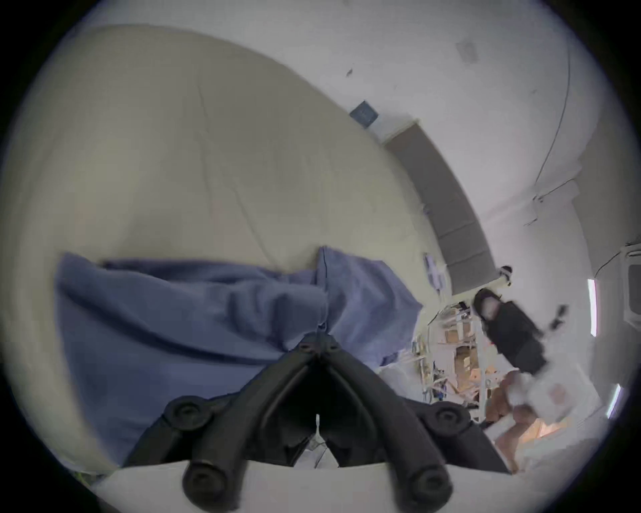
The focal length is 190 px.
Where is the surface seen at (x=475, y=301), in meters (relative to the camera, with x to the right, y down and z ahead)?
(0.177, 0.051, 0.167)

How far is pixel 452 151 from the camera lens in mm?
1377

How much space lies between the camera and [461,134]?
1.163 meters

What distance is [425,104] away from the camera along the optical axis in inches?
35.80

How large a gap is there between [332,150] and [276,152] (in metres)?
0.214

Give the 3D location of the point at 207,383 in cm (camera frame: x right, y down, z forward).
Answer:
(-9.1, 10.1, 11.2)

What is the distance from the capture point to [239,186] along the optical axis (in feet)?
0.636

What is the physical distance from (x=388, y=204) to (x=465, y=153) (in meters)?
1.757

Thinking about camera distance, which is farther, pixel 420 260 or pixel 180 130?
pixel 420 260

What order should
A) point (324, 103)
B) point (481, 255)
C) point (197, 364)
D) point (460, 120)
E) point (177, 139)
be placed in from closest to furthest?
point (197, 364) → point (177, 139) → point (324, 103) → point (481, 255) → point (460, 120)

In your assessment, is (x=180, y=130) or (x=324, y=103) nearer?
(x=180, y=130)

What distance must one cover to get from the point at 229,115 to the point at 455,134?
6.148 ft

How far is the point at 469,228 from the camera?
0.809 m

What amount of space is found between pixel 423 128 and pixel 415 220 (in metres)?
1.022

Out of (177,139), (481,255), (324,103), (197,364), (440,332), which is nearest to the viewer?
(197,364)

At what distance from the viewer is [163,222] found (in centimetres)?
12.3

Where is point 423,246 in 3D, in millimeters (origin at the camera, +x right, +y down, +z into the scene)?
(435, -44, 729)

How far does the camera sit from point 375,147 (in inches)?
33.12

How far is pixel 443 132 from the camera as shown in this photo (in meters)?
1.168

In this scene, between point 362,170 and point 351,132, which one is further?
point 351,132

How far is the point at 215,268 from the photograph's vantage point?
0.145 m

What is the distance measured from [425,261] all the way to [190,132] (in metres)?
0.791

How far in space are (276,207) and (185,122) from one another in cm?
17.2
